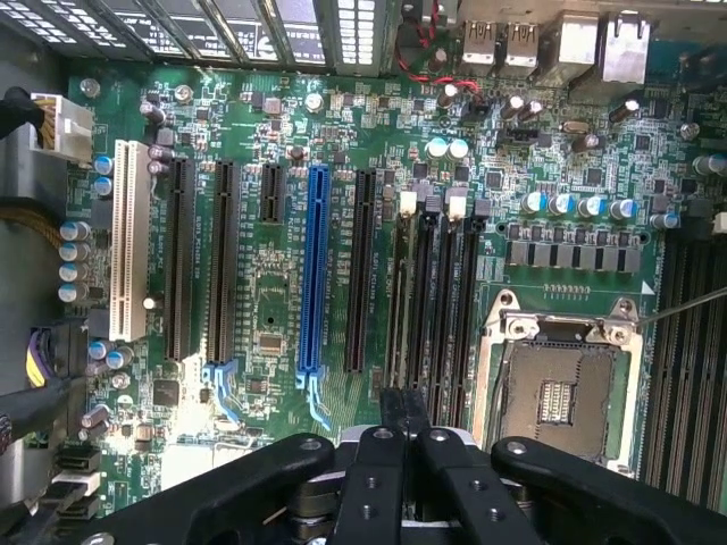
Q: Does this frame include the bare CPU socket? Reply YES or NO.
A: YES
